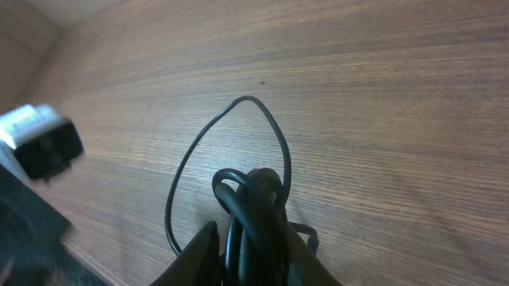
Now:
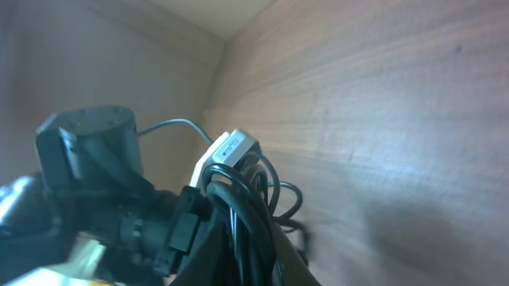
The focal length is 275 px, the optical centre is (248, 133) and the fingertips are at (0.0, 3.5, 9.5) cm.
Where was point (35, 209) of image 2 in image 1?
out of view
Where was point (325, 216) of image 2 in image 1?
[141, 228]
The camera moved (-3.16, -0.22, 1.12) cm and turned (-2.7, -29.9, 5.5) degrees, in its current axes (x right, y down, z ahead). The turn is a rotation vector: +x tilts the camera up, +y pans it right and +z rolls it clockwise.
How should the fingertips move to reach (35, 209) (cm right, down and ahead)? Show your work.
Same point in image 1: out of view, so can't triangulate
Estimated depth ≈ 21.4 cm
Right of the camera ≈ -16.8 cm
Down from the camera ≈ 6.0 cm
From the fingertips = (right, down, depth) - fingertips = (-16.8, 6.0, 21.4) - (0.0, 3.5, 9.5) = (-16.8, 2.5, 11.9) cm
Between the fingers? no
